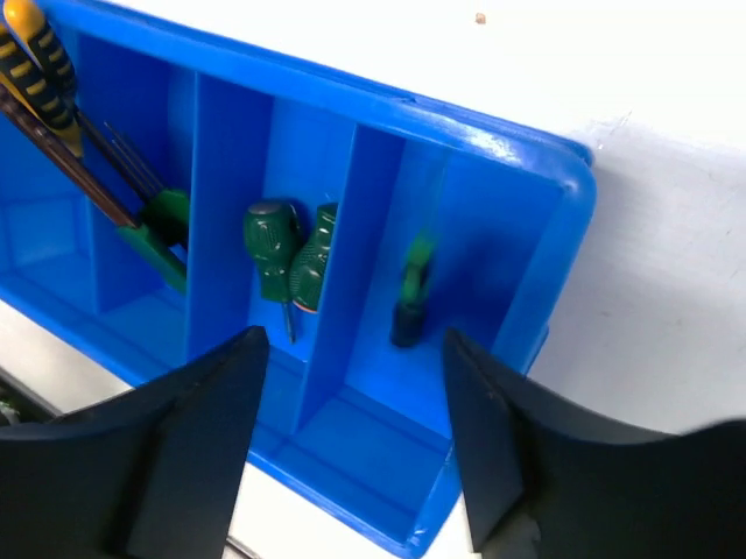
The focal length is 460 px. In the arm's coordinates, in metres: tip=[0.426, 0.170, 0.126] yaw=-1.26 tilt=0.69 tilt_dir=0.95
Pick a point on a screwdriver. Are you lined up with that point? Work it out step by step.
Screwdriver: pixel (309, 264)
Spot straight below the gripper: (452, 255)
Offset right in the image ≈ -0.070 m
Offset up in the image ≈ -0.007 m
Image right, in the arm's axes = (cos(yaw), sin(yaw)) = (cos(-1.26), sin(-1.26)) = (0.306, -0.952)
Image up, in the arm's axes = (-sin(yaw), cos(yaw)) = (0.952, 0.306)
Move = offset right * image right + offset up * image up = -0.070 * (0.306, -0.952) + (-0.007) * (0.952, 0.306) = (-0.028, 0.064) m
Goal = tip + move = (0.426, 0.170) + (-0.028, 0.064) = (0.398, 0.234) m
Distance to move = sqrt((-0.028)^2 + 0.064^2) = 0.070 m
Lined up (within 0.02 m)? 0.070 >= 0.02, so no
